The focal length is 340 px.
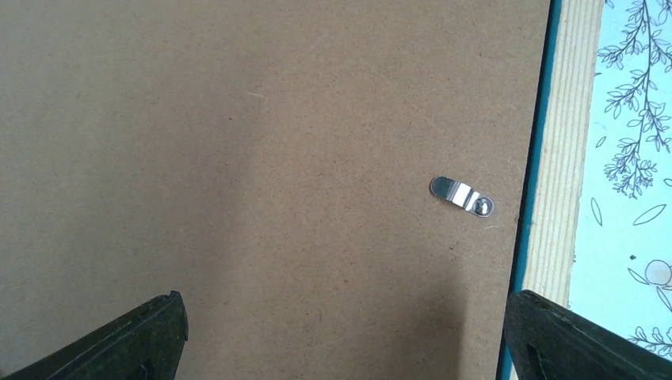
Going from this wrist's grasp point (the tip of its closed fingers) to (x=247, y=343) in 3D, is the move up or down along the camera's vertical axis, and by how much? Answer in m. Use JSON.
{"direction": "down", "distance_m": 0.025}

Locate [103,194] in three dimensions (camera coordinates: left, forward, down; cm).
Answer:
(10.0, 14.5, 0.2)

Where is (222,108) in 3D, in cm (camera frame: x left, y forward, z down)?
(5.0, 14.8, -3.5)

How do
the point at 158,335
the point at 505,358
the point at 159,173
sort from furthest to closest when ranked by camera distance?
the point at 159,173
the point at 505,358
the point at 158,335

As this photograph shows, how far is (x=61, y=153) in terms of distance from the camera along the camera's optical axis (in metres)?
0.15

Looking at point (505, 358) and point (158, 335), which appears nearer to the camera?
point (158, 335)

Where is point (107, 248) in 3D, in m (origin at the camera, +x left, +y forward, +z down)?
(0.095, 0.140, 0.025)

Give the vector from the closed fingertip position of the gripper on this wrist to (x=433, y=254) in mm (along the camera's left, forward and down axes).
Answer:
(-35, 35, -10)

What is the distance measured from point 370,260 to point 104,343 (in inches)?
3.46

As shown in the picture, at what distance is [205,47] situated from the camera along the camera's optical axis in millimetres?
154

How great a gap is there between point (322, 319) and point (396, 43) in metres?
0.12

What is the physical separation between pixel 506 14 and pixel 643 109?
6.7cm

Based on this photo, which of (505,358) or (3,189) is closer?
(505,358)

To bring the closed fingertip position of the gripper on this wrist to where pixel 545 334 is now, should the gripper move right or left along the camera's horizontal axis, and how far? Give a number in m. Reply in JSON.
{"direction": "right", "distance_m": 0.045}

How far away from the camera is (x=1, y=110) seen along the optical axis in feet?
0.52

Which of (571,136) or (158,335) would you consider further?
(571,136)

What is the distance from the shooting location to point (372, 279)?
0.13 metres

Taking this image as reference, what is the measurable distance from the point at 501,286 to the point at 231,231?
4.16 inches

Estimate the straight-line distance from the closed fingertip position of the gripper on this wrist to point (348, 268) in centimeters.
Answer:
3.7

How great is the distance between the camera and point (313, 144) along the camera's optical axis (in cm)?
14.1

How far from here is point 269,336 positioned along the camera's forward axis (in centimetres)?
13.0

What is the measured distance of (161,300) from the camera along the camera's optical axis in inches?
3.42

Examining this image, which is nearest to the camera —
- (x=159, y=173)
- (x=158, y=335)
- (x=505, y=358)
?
(x=158, y=335)

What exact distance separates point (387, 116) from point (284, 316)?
89mm

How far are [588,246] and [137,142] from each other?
190 mm

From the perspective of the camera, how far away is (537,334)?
0.259ft

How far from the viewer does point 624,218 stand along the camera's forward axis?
130mm
